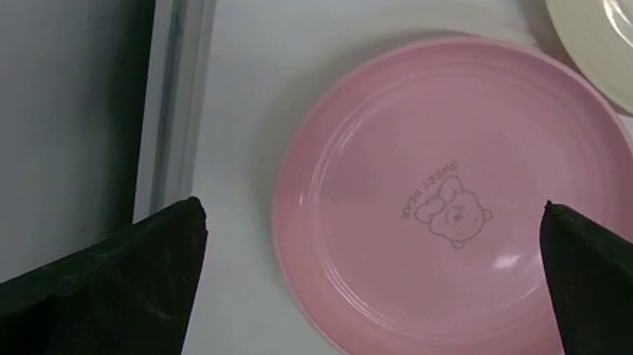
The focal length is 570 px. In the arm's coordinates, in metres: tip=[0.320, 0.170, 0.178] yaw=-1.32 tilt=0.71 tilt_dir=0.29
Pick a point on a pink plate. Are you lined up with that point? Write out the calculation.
Pink plate: at (422, 170)
Spot straight below the gripper: (397, 131)
Offset right in the picture ≈ 0.013 m
Offset up in the picture ≈ -0.022 m
Picture right, in the arm's axes = (cos(yaw), sin(yaw)) = (cos(-1.32), sin(-1.32)) = (0.248, -0.969)
Picture up, in the arm's axes = (-sin(yaw), cos(yaw)) = (0.969, 0.248)
Move = offset right · picture right + offset up · picture up = 0.013 · (0.248, -0.969) + (-0.022) · (0.969, 0.248) = (-0.018, -0.018) m
Goal = tip + move = (0.320, 0.170) + (-0.018, -0.018) = (0.302, 0.152) m
Length of the move = √((-0.018)² + (-0.018)²) = 0.025 m
Lined up (within 0.02 m)? 0.025 ≥ 0.02, so no
